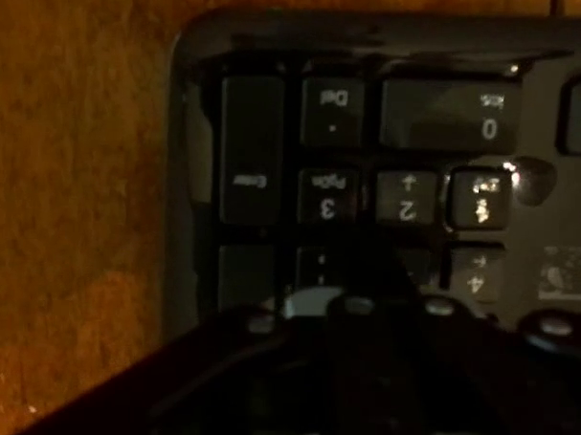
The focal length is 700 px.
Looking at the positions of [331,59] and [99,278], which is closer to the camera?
[331,59]

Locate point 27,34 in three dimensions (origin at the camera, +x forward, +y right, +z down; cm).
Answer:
(16.8, -6.5, -4.5)

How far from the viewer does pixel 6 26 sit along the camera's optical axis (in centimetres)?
16.7

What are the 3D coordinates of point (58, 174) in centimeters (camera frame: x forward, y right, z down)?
(17.9, -6.1, -1.1)

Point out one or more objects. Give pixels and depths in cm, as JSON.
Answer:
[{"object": "keys", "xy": [404, 197], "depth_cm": 17.2}]

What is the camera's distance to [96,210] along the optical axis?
0.183 meters

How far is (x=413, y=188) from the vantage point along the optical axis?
17.2 centimetres

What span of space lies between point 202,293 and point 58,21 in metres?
0.076

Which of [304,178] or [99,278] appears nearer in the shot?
[304,178]

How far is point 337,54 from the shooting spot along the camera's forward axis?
0.545 feet

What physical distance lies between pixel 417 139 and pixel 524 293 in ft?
0.161

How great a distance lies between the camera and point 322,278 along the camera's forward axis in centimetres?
17.3

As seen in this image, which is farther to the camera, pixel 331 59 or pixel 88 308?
pixel 88 308

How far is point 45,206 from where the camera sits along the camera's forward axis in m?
0.181

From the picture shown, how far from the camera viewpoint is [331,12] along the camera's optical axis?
0.168 m

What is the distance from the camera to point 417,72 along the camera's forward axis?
0.553 feet

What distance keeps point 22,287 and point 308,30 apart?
0.102 meters
